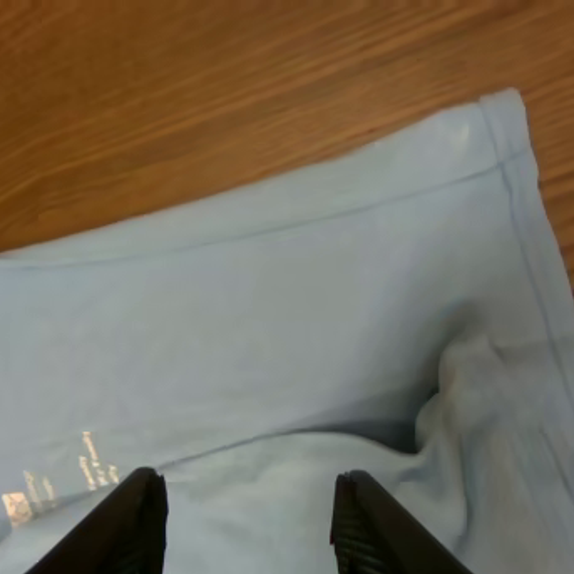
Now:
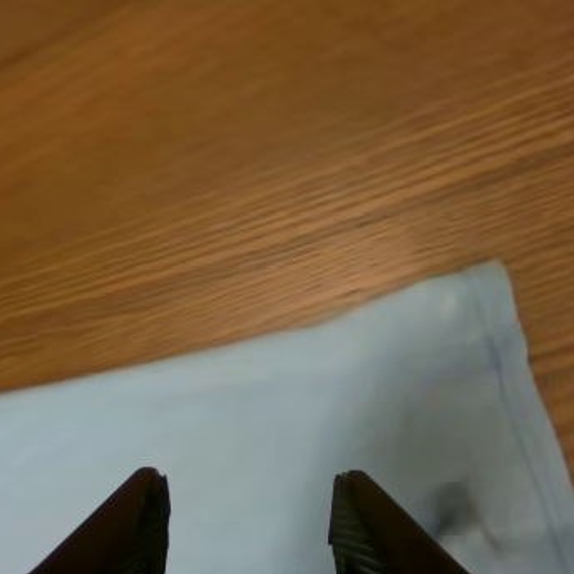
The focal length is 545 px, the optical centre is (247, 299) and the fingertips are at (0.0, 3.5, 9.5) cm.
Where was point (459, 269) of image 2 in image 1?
[475, 99]
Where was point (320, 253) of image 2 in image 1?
[344, 93]
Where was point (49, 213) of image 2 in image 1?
[82, 68]
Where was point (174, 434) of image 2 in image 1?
[211, 273]
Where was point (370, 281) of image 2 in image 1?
[391, 117]
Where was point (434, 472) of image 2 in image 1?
[445, 293]
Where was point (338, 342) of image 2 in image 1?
[360, 176]
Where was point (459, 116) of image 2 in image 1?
out of view
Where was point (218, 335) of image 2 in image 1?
[248, 176]
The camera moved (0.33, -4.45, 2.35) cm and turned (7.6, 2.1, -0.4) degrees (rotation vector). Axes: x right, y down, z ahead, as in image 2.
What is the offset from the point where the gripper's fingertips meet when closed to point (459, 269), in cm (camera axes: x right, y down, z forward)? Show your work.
In image 1: (475, 99)
Lens distortion: small
Without the rotation = (475, 99) rotated by (-7.6, -2.1, 0.4) degrees = (445, 181)
Parallax in y = 181 - 269 = -88 px
Pixels from centre = 181 - 299 = -118 px
Depth = (focal length × move down - pixels from centre × move ahead) / parallax = (545 × (-4.45) - (-118) × 2.35) / (-88) = (-2425.25 - (-277.3)) / (-88) = -2147.95 / (-88) = 24.4 cm
Right of the camera = (x - centre x) × depth / focal length = (459 - 247) × 24.4 / 545 = 9.5 cm
Down from the camera = (y - centre y) × depth / focal length = (269 - 299) × 24.4 / 545 = -1.3 cm
Offset = (right, down, depth) - fingertips = (9.5, -1.3, 24.4) - (0.0, 3.5, 9.5) = (9.5, -4.8, 14.9) cm
Between the fingers? no
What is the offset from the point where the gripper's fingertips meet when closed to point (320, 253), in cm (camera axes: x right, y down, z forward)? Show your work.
In image 1: (344, 93)
Lens distortion: small
Without the rotation = (344, 93) rotated by (-7.6, -2.1, 0.4) degrees = (321, 174)
Parallax in y = 174 - 253 = -79 px
Pixels from centre = 174 - 299 = -125 px
Depth = (focal length × move down - pixels from centre × move ahead) / parallax = (545 × (-4.45) - (-125) × 2.35) / (-79) = (-2425.25 - (-293.75)) / (-79) = -2131.5 / (-79) = 27.0 cm
Right of the camera = (x - centre x) × depth / focal length = (320 - 247) × 27.0 / 545 = 3.6 cm
Down from the camera = (y - centre y) × depth / focal length = (253 - 299) × 27.0 / 545 = -2.3 cm
Offset = (right, down, depth) - fingertips = (3.6, -2.3, 27.0) - (0.0, 3.5, 9.5) = (3.6, -5.8, 17.5) cm
Between the fingers? no
